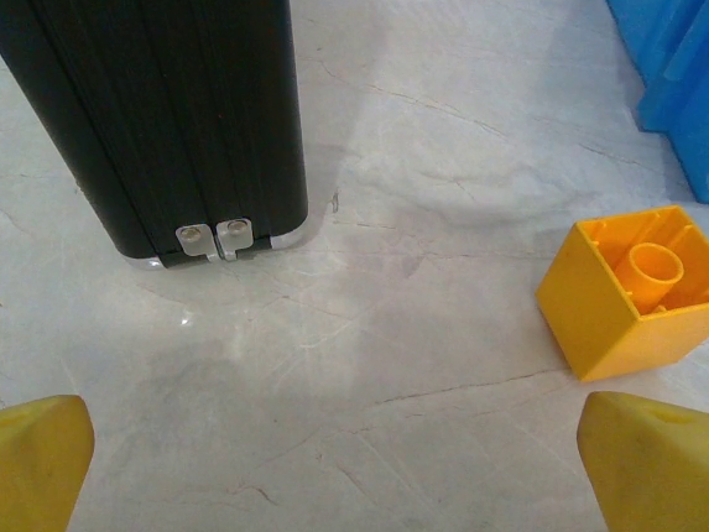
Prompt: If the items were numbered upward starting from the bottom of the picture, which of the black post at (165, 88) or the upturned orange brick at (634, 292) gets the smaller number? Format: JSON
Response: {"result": "the upturned orange brick"}

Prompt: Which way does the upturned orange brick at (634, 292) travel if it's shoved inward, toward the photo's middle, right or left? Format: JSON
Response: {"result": "left"}

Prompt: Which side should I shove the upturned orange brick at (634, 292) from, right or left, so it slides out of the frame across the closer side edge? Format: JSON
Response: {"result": "left"}

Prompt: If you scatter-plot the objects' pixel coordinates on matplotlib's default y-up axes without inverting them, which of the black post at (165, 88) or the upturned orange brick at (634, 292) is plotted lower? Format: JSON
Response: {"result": "the black post"}

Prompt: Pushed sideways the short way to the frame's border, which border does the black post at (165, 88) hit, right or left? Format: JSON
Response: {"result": "left"}

